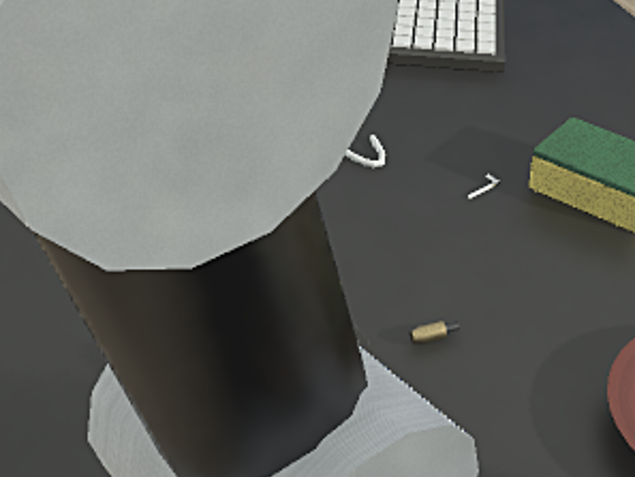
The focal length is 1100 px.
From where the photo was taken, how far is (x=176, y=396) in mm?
360

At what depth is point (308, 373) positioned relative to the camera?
1.214 feet

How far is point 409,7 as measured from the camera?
1.05 m

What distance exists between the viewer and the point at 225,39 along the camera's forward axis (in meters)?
0.26
